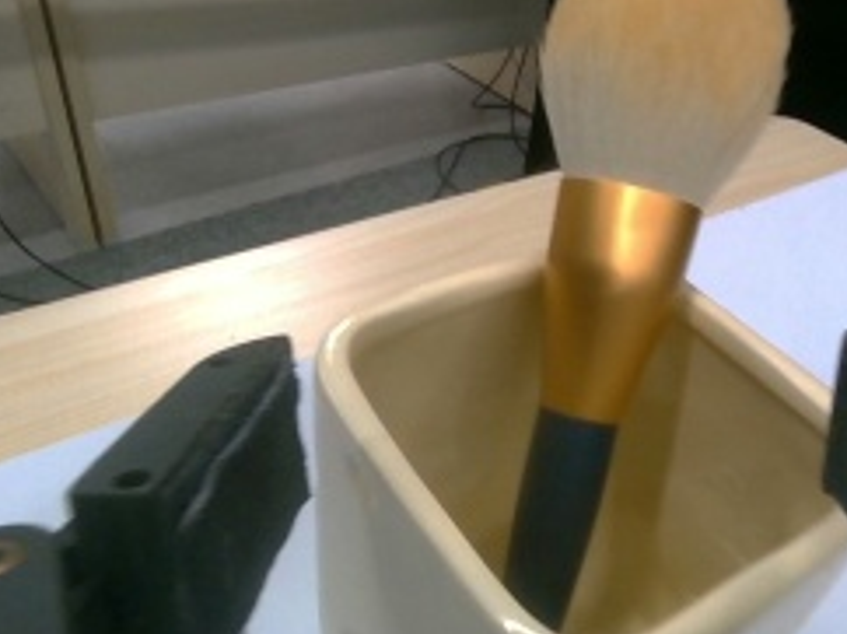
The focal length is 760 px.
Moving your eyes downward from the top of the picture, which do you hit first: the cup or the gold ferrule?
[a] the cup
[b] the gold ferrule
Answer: [b]
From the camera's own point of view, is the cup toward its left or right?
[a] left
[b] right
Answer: [b]
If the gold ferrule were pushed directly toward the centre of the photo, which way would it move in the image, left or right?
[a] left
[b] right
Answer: [a]
